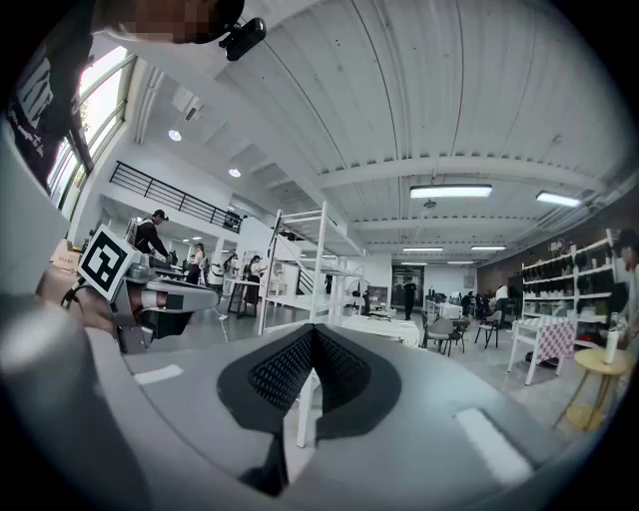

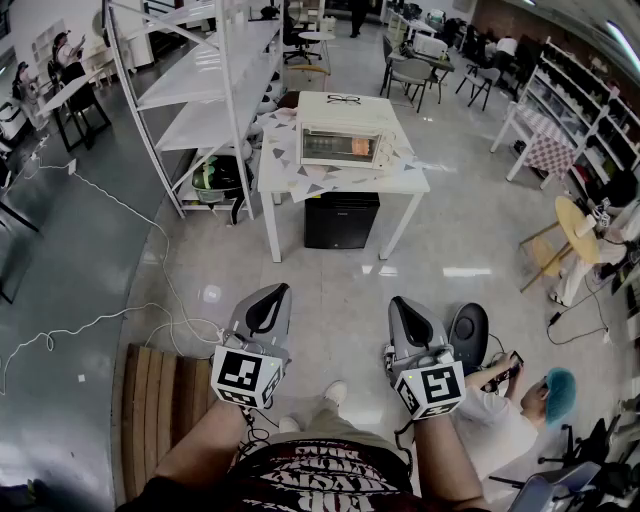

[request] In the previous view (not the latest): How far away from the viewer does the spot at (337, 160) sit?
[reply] approx. 1.90 metres
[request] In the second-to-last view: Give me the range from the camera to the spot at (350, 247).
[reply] approx. 2.32 metres
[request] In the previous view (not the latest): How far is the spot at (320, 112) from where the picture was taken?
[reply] approx. 1.22 metres
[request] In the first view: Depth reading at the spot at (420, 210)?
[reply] approx. 2.75 metres
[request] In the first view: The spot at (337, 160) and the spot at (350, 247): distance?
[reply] approx. 1.29 metres
